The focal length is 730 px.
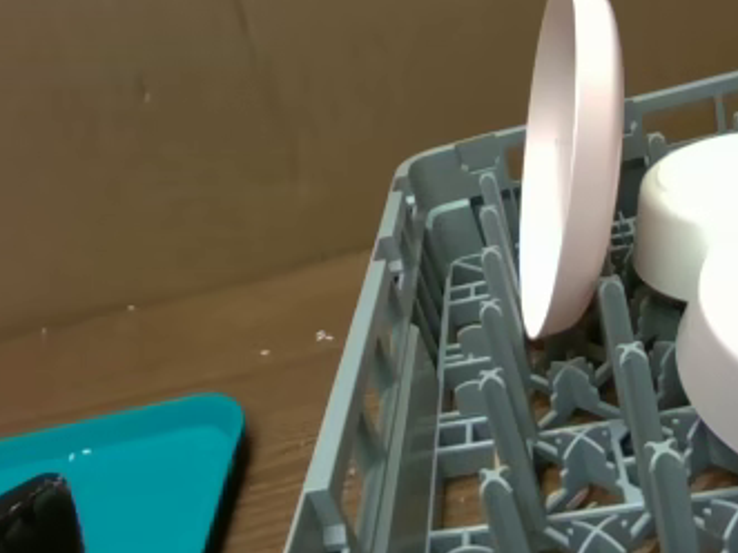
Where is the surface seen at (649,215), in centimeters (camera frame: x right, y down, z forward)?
(14.5, -3.2, 36.3)

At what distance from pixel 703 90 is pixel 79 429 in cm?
47.5

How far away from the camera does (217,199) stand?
0.659 metres

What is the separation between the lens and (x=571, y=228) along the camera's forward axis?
0.293 m

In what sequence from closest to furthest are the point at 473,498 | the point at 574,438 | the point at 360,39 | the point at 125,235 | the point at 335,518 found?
the point at 335,518 → the point at 574,438 → the point at 473,498 → the point at 360,39 → the point at 125,235

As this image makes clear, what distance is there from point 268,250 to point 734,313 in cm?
48.0

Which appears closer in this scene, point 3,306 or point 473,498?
point 473,498

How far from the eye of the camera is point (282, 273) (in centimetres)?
67.7

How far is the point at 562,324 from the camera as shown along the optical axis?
326 mm

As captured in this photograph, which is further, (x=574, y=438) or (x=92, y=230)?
(x=92, y=230)

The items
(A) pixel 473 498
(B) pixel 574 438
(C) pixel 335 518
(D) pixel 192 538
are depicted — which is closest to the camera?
(C) pixel 335 518

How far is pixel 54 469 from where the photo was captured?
0.494 metres

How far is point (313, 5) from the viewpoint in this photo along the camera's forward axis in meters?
0.569

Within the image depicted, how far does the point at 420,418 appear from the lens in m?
0.354

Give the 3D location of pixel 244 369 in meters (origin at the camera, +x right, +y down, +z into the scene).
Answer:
(-0.090, 0.068, 0.542)

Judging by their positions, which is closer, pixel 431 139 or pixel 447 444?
pixel 447 444

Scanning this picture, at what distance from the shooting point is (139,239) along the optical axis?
687 mm

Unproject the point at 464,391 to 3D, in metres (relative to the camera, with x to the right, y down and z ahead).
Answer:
(0.051, 0.060, 0.380)

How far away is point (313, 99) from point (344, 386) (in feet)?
1.226

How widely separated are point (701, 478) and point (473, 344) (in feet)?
0.490

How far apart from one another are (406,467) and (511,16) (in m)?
0.388

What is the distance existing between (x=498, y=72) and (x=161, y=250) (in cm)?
34.9

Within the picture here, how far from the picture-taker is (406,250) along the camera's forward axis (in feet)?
1.412
